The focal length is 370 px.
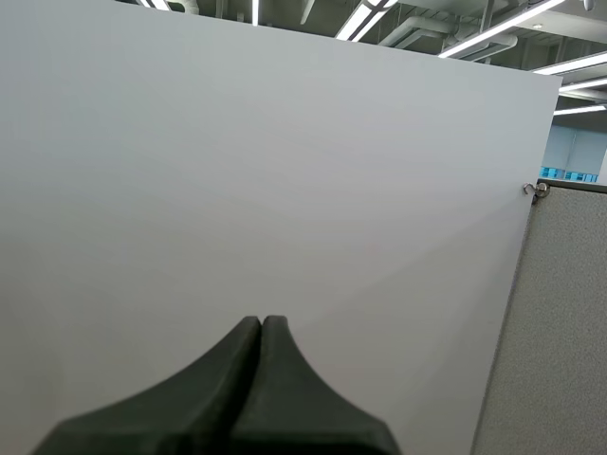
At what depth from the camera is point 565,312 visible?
47.7 cm

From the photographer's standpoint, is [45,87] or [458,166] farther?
[458,166]

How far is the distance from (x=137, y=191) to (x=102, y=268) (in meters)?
0.11

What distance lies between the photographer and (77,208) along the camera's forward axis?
1.470 feet

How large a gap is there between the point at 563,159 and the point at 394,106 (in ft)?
15.43

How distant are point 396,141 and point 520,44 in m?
4.17

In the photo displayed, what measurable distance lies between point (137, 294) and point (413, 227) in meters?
0.39

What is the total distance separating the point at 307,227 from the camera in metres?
0.49

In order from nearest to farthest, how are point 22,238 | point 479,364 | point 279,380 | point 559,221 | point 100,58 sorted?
point 279,380 → point 100,58 → point 22,238 → point 559,221 → point 479,364

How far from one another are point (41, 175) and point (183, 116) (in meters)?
0.18

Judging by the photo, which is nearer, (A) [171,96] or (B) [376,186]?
(A) [171,96]

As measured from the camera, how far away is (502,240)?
0.53 metres

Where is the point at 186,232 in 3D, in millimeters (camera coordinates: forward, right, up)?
(472, -154, -2)

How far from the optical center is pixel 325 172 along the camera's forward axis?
47.4 cm

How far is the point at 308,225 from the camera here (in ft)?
1.61

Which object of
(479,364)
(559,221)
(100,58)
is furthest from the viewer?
(479,364)

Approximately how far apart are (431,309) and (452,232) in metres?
0.12

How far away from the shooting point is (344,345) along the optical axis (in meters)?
0.54

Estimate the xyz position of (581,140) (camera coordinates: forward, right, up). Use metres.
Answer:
(4.090, 3.103, 1.019)

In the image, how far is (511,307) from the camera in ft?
1.85

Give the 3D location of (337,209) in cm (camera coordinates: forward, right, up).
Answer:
(48.8, 4.1, 2.9)

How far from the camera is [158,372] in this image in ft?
1.70
